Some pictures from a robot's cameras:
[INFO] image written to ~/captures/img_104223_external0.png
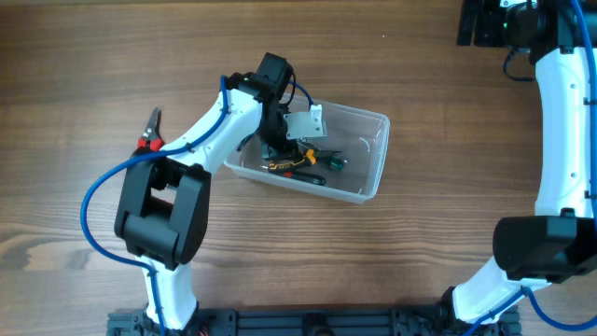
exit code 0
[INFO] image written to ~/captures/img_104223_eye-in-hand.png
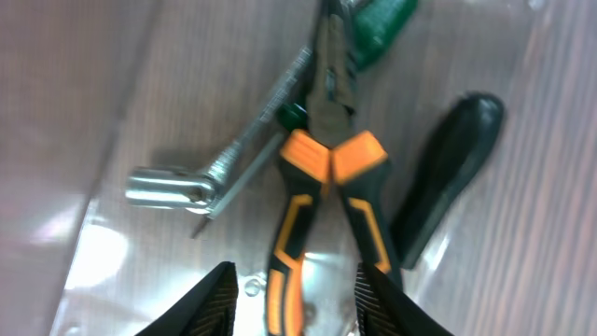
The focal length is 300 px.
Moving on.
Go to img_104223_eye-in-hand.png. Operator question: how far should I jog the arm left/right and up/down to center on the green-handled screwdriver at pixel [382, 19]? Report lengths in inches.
Right: 1.3 inches, up: 2.9 inches
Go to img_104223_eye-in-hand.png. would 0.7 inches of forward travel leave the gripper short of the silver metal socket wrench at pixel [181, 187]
Yes
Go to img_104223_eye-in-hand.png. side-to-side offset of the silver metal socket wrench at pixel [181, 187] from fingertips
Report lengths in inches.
Left: 1.9 inches
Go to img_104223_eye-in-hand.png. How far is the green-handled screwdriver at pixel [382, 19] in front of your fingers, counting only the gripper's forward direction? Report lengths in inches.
2.4 inches
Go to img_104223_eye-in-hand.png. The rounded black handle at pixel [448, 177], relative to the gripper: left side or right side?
Right
